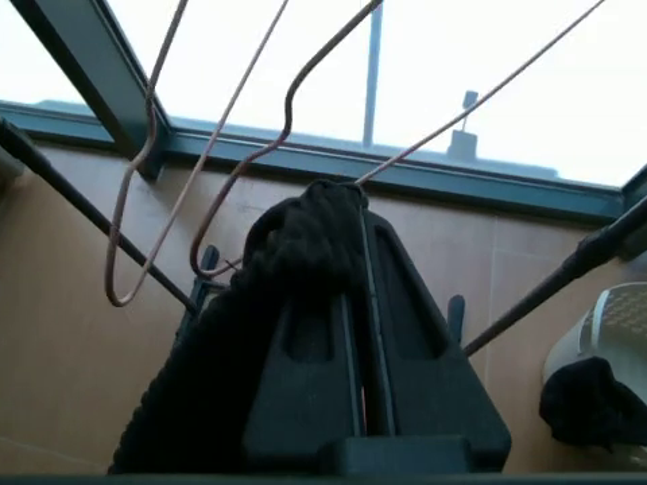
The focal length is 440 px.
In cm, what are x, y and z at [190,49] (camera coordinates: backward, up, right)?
(-118.9, 53.3, -36.6)

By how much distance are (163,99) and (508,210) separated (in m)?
1.167

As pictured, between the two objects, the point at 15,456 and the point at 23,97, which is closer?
the point at 15,456

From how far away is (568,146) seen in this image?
1.259 m

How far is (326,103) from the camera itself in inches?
51.04

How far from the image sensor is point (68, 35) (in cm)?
101.7

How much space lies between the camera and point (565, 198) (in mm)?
1348

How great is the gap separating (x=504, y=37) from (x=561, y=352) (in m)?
0.752

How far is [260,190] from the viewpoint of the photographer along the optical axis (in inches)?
57.33

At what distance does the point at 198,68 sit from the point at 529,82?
89.7cm

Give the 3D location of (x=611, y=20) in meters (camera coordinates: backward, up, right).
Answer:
(-0.892, 0.452, 0.586)

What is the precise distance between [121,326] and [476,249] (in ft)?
3.592

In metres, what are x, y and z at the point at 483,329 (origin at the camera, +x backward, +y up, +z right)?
(-1.232, -0.246, 0.449)

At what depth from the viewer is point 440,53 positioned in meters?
1.062

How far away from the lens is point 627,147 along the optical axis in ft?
3.949

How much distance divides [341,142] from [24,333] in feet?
3.778

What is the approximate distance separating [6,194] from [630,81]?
6.261 ft

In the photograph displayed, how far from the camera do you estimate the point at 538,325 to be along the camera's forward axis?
1236 millimetres

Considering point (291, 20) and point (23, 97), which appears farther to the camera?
point (23, 97)

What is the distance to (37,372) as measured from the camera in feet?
4.055
